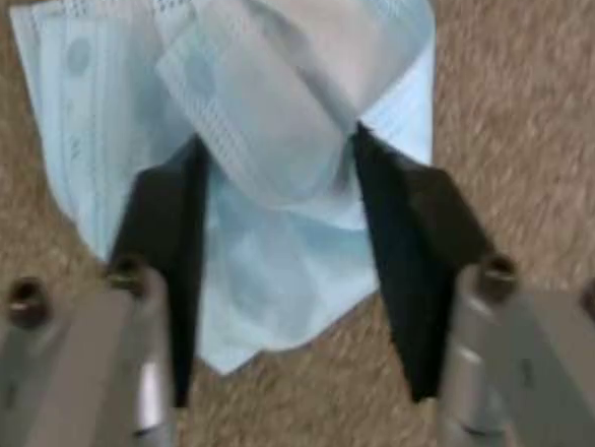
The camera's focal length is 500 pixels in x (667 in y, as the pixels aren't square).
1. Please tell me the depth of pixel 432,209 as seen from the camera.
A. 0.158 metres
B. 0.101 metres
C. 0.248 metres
B
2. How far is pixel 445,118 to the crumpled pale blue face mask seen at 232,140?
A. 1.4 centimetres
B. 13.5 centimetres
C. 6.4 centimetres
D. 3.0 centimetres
C
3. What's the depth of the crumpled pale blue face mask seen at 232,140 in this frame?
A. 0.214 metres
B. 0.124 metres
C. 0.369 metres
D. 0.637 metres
B
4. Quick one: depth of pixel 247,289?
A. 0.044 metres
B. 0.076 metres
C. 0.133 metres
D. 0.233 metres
C
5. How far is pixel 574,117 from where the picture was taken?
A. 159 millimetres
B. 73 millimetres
A
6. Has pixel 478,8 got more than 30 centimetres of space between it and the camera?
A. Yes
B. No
B
